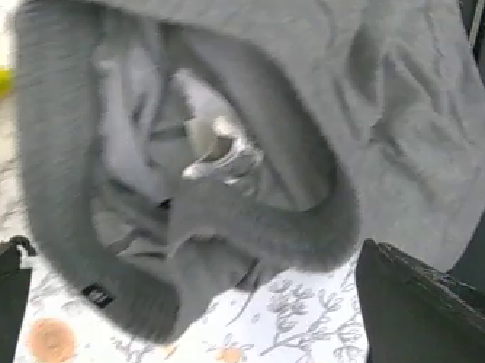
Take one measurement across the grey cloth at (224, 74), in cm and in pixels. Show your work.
Actual size ≈ 27.5 cm
Opposite edges: (17, 130), (459, 12)
Size in the image = √((459 − 17)² + (130 − 12)²) = 457 px
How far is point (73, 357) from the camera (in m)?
0.44
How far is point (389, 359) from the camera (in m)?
0.12
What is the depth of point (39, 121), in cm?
32.8
